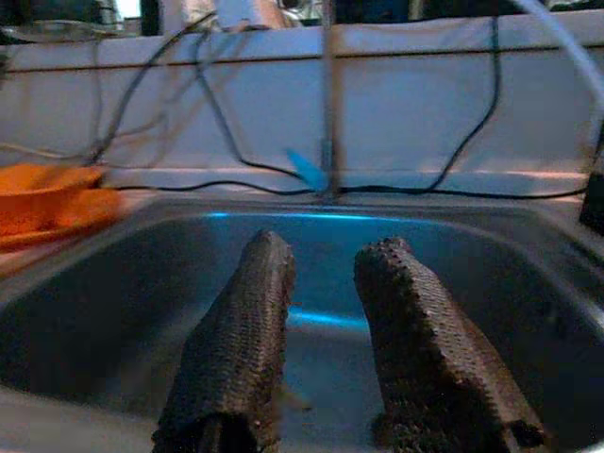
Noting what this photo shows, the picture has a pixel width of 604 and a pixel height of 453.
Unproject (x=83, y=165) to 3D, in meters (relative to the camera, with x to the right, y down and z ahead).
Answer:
(-0.356, -0.092, 0.616)

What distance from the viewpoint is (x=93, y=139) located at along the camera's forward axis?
1.958 feet

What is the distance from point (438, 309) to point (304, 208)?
0.432m

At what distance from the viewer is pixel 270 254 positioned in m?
0.085

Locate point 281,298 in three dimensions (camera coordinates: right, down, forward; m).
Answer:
(-0.004, 0.015, 0.075)

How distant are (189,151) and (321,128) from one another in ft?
0.690

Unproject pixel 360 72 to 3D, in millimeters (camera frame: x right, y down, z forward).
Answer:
(76, -188, 474)

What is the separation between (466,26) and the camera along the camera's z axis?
427 mm

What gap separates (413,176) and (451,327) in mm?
476

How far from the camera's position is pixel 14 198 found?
1.307 feet

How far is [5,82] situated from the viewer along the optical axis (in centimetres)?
60.1

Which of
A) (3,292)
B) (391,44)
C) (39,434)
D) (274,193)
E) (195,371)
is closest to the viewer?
(195,371)

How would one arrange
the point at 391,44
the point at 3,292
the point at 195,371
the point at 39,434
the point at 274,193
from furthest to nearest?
the point at 274,193 → the point at 391,44 → the point at 3,292 → the point at 39,434 → the point at 195,371

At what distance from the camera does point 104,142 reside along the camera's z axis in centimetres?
59.3

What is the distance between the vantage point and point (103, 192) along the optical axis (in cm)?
53.7

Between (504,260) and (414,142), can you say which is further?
(414,142)

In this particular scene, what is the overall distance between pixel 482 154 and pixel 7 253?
1.840 feet

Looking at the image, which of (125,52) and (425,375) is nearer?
(425,375)

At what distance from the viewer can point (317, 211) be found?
0.485m

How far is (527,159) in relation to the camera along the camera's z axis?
18.77 inches

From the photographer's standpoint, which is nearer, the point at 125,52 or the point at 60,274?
the point at 60,274

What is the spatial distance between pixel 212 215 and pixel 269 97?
176mm

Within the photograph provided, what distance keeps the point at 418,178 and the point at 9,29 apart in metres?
0.606
